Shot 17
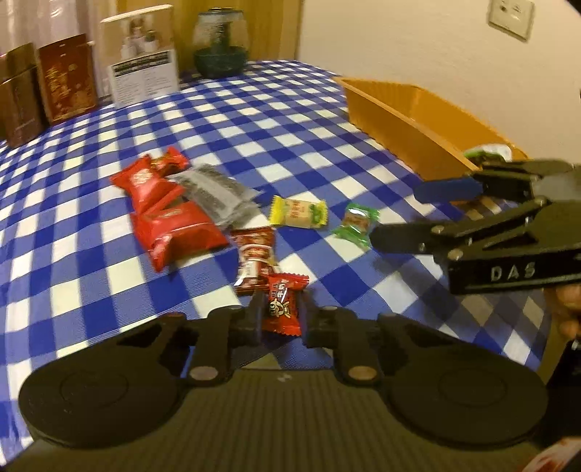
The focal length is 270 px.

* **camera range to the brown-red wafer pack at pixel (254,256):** 19 centimetres.
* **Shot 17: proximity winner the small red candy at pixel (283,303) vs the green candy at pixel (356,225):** The small red candy.
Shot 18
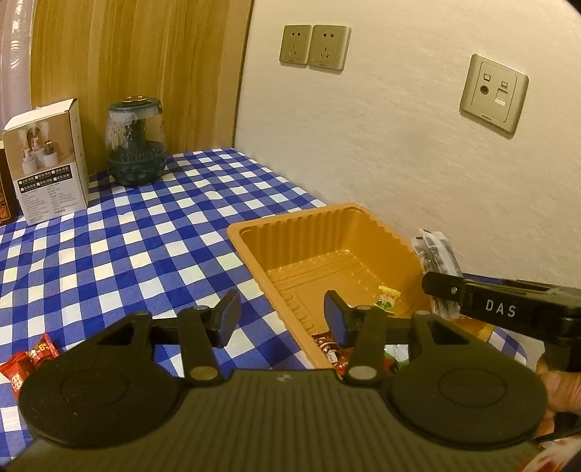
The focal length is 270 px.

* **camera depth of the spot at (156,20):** 39 centimetres.
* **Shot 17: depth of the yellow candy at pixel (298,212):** 22 centimetres.
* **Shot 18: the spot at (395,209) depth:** 41 centimetres.
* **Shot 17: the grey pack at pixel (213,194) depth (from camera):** 22 centimetres.
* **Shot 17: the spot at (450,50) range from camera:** 36 centimetres.
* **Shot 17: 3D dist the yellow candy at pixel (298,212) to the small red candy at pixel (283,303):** 9 centimetres.
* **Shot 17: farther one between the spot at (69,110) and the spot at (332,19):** The spot at (332,19).
